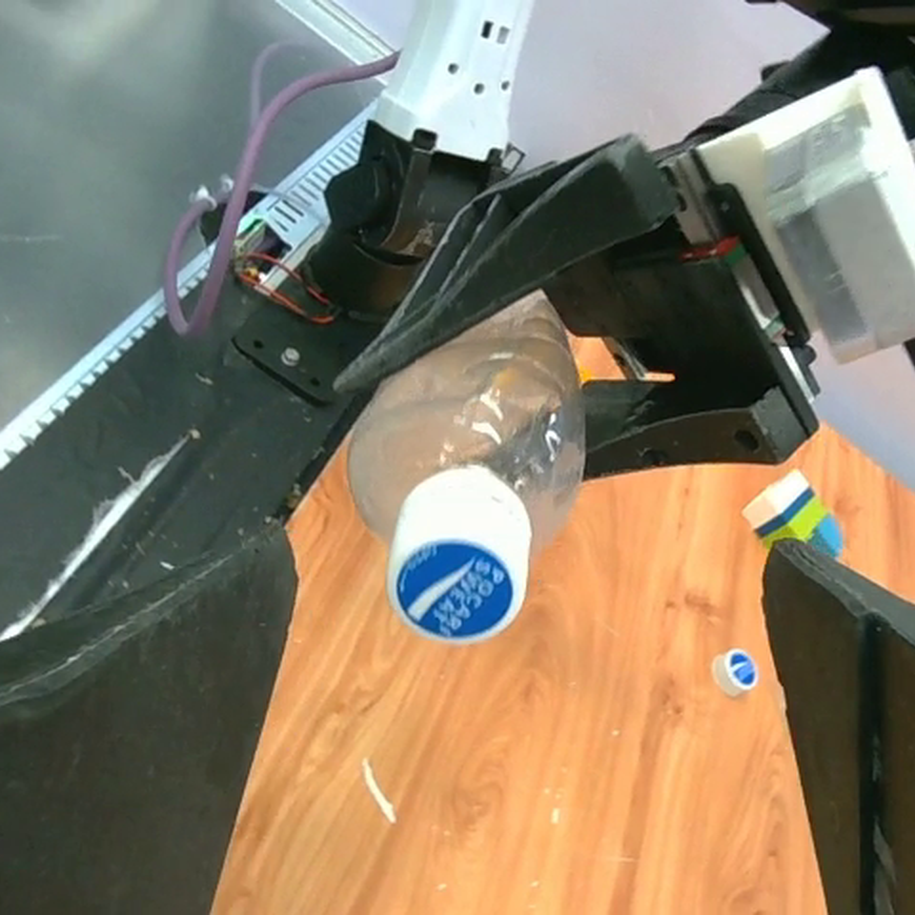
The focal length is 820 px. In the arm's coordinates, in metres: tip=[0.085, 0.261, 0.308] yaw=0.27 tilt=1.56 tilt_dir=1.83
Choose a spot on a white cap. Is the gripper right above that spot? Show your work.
White cap: pixel (458, 551)
Going straight down, the gripper lands at: (443, 619)
Offset right in the image ≈ -0.004 m
Offset up in the image ≈ 0.009 m
Image right, in the arm's axes = (cos(yaw), sin(yaw)) = (cos(0.27), sin(0.27)) = (0.964, 0.267)
Image up, in the arm's axes = (-sin(yaw), cos(yaw)) = (-0.267, 0.964)
Move = offset right × image right + offset up × image up = -0.004 × (0.964, 0.267) + 0.009 × (-0.267, 0.964) = (-0.006, 0.008) m
Goal = tip + move = (0.085, 0.261) + (-0.006, 0.008) = (0.079, 0.269) m
Distance to move = √((-0.006)² + 0.008²) = 0.010 m
Lined up (within 0.02 m)? 0.010 < 0.02, so yes
